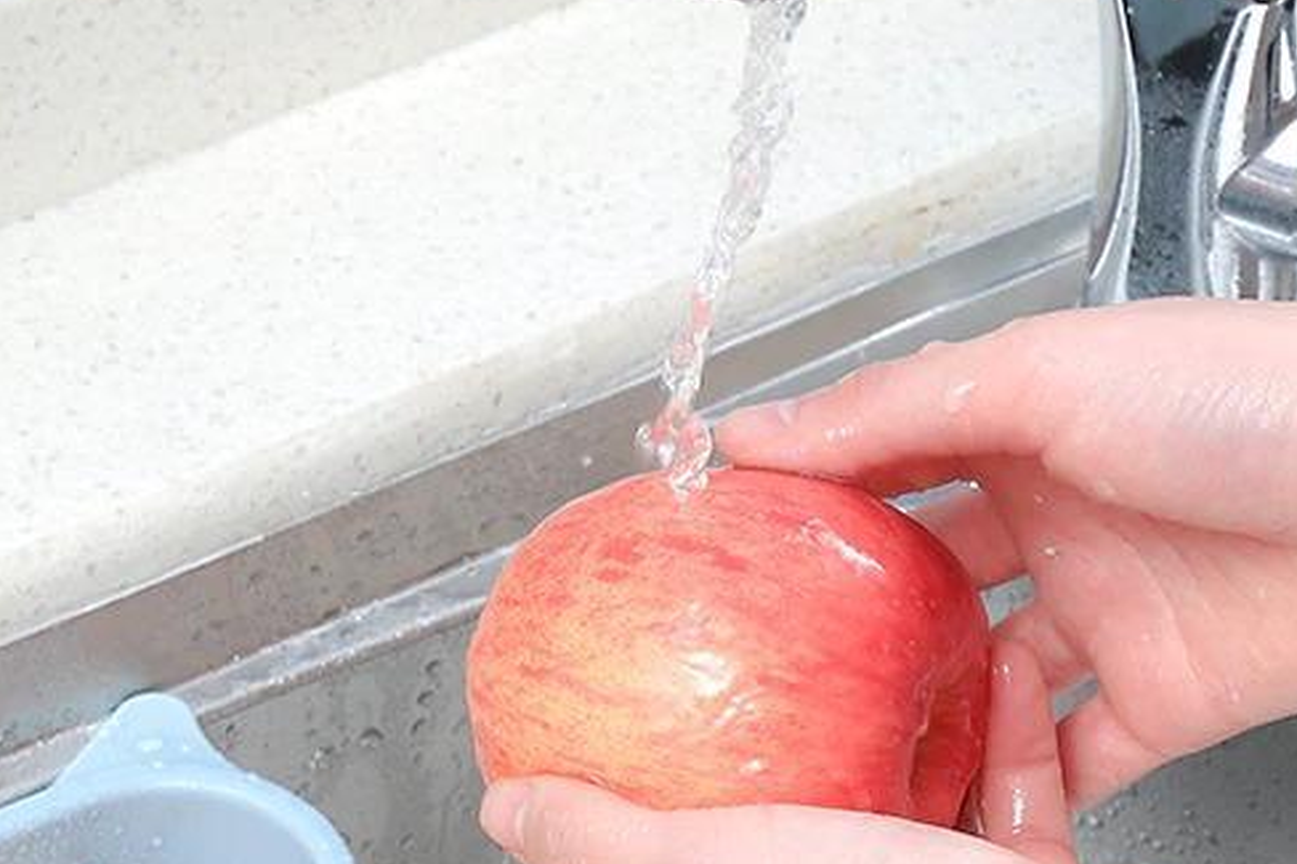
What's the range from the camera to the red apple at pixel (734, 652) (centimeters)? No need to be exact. 72 cm
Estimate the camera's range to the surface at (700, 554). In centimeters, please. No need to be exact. 73 cm
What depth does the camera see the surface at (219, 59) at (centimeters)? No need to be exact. 91 cm
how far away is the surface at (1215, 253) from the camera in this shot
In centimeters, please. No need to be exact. 80 cm
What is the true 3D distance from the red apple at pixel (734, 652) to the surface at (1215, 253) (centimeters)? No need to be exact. 15 cm
